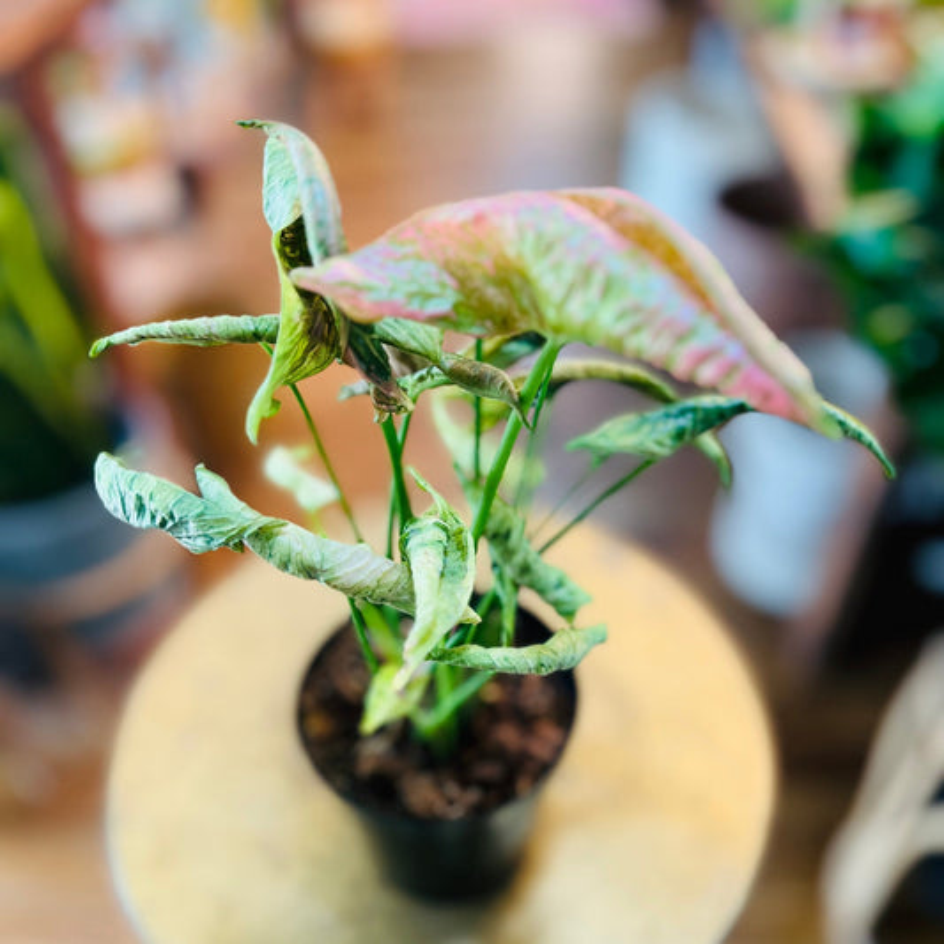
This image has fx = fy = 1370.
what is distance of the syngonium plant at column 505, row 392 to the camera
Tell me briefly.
From the lens, the syngonium plant at column 505, row 392 is about 15.9 inches away.
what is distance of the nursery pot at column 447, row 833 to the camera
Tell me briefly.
From the lens, the nursery pot at column 447, row 833 is about 20.3 inches away.
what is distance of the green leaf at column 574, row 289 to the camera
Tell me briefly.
From the lens, the green leaf at column 574, row 289 is about 13.5 inches away.
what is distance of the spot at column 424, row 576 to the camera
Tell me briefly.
From the lens, the spot at column 424, row 576 is about 15.2 inches away.
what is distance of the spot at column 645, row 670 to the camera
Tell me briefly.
From the lens, the spot at column 645, row 670 is about 25.4 inches away.
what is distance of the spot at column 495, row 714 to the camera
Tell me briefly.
From the lens, the spot at column 495, row 714 is about 23.2 inches away.
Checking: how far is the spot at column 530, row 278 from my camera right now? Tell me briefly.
From the viewpoint of this photo, the spot at column 530, row 278 is 13.7 inches away.
